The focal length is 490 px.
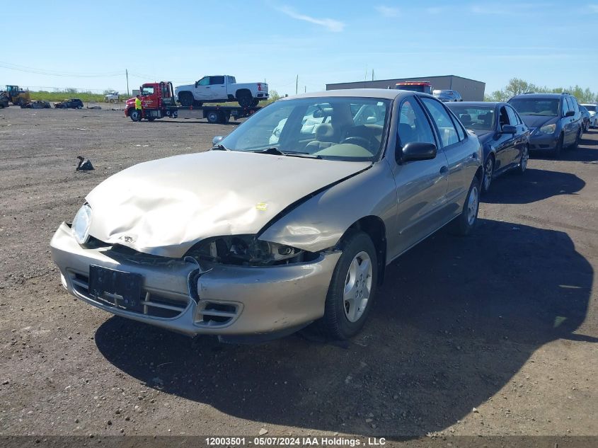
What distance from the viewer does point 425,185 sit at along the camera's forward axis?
437 cm

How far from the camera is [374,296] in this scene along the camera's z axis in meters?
3.86

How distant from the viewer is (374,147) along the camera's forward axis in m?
3.98

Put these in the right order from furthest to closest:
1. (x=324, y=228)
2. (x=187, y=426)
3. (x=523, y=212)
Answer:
(x=523, y=212)
(x=324, y=228)
(x=187, y=426)

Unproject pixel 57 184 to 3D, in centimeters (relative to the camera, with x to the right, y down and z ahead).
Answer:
(-420, -69, 860)

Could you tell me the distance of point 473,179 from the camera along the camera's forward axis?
19.6ft

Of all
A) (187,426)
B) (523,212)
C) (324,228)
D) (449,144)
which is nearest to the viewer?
(187,426)

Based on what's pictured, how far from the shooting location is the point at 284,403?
8.92ft

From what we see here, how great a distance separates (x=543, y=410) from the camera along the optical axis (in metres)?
2.70

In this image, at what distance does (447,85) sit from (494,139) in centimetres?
5190

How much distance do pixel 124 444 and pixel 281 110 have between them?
10.8ft

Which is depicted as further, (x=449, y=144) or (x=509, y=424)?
(x=449, y=144)

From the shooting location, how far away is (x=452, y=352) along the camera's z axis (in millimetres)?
3314

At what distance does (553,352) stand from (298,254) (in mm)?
1889

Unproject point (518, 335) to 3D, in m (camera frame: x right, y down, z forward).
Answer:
(1.58, 0.80, 3.55)

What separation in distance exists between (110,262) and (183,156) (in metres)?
1.53

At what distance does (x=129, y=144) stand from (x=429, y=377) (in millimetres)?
15122

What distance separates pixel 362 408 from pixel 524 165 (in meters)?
9.41

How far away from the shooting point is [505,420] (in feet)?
8.56

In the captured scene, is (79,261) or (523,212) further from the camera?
(523,212)

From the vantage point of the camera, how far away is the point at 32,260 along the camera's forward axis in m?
4.76

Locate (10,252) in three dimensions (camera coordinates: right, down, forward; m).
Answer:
(-2.91, 0.28, 4.98)

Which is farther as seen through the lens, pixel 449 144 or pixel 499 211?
pixel 499 211
